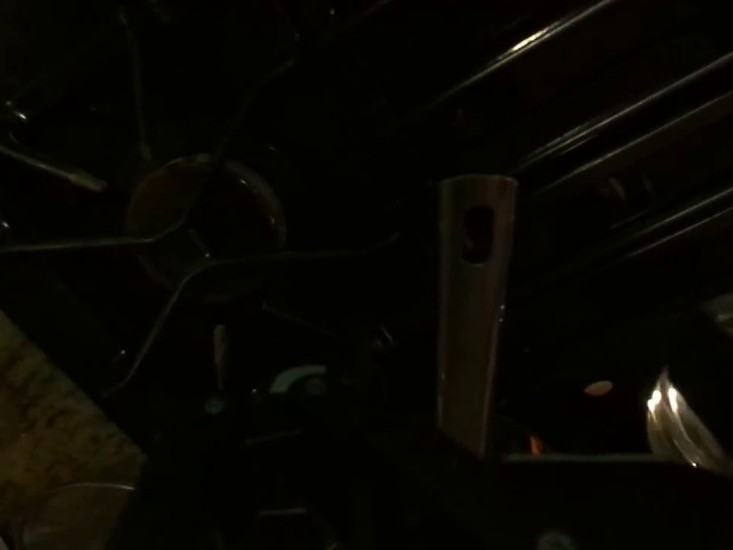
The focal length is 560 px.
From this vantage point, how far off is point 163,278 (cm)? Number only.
35.0
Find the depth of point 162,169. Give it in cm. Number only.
33.3
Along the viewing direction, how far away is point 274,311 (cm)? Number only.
33.2
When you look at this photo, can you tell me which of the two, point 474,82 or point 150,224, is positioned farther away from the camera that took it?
point 150,224
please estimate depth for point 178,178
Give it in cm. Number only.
33.3
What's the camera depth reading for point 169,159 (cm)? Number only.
33.7
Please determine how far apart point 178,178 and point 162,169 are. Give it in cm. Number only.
1.0
